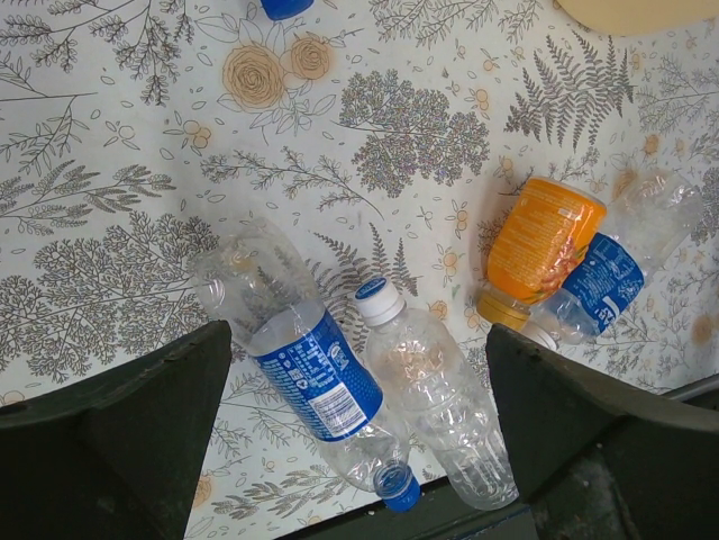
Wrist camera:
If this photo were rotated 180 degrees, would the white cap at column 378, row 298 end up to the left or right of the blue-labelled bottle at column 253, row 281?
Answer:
left
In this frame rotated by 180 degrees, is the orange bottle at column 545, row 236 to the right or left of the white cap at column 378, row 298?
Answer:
left
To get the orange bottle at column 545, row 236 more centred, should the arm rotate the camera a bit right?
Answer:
yes
